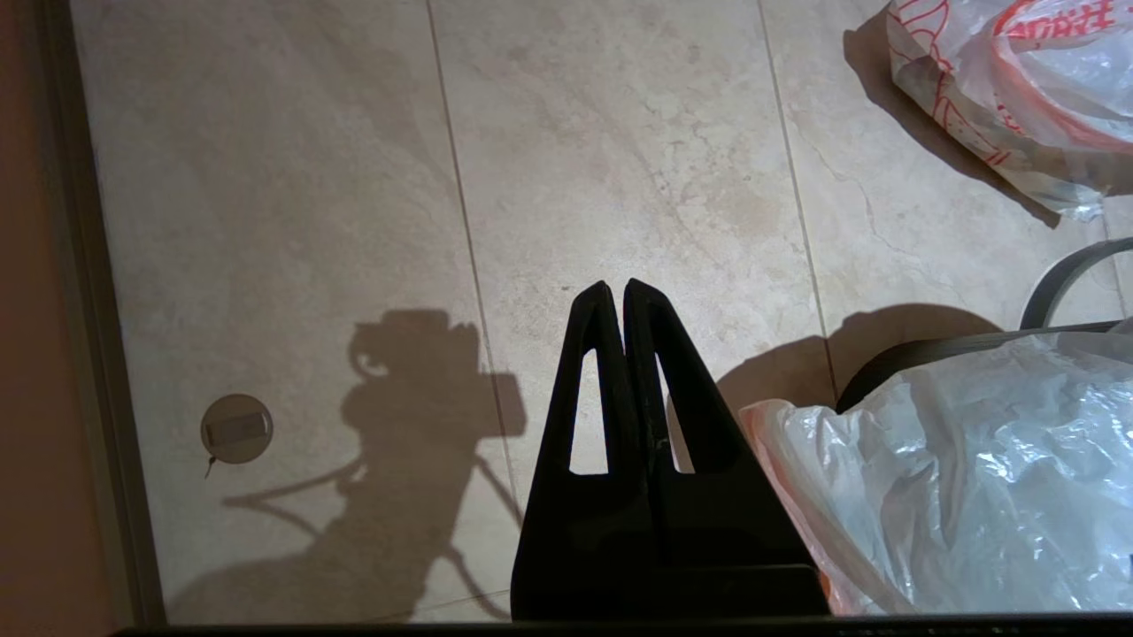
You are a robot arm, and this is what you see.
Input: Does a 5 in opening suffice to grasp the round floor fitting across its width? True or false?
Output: True
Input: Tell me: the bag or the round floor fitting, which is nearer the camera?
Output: The bag
